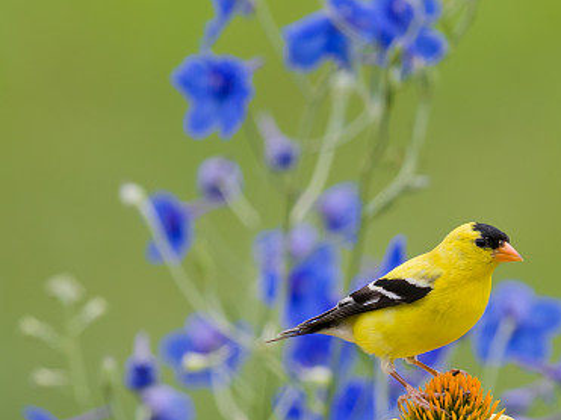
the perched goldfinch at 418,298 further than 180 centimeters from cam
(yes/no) no
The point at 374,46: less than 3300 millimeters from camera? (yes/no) yes
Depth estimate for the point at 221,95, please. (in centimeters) That's 153 centimeters.
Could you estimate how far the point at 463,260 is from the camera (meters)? 1.07 meters.
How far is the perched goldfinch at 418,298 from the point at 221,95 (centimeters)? roughly 49 centimeters
